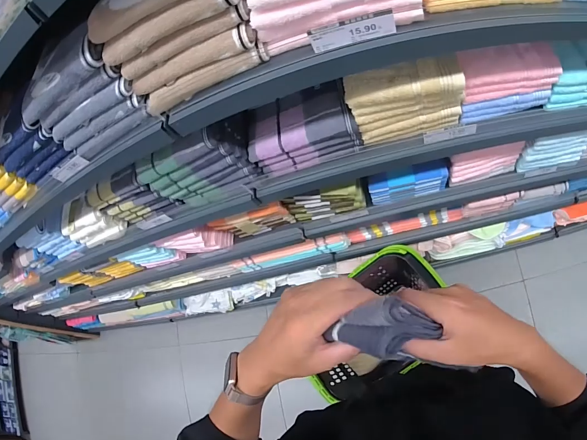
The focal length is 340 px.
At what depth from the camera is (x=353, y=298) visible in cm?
27.2

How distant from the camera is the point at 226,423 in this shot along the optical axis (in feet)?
1.10

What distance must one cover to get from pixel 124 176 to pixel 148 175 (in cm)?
9.3

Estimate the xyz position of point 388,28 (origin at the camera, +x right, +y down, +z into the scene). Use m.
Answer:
(0.100, -0.228, 0.346)

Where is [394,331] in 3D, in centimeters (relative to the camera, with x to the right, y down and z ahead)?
(7.5, 8.6, 24.4)

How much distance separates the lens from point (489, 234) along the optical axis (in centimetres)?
110.8

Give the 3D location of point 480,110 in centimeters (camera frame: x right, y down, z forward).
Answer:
(32.4, -20.3, 52.3)

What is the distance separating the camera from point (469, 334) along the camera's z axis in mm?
252

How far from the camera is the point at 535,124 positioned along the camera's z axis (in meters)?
0.54

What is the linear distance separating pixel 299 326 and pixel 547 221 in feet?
4.16

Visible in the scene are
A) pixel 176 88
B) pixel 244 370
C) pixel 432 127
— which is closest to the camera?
pixel 244 370

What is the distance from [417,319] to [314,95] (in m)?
0.46

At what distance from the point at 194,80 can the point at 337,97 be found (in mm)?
260

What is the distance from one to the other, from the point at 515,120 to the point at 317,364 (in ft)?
1.88

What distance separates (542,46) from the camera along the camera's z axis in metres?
0.42

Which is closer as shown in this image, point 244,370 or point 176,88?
point 244,370

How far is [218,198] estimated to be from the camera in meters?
0.71

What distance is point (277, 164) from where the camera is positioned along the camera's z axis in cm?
64.3

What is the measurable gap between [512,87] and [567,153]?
34.8 centimetres

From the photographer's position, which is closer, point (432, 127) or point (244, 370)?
point (244, 370)

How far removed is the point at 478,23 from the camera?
31.9 cm

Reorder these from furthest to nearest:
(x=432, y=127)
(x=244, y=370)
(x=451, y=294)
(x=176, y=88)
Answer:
(x=432, y=127)
(x=176, y=88)
(x=244, y=370)
(x=451, y=294)
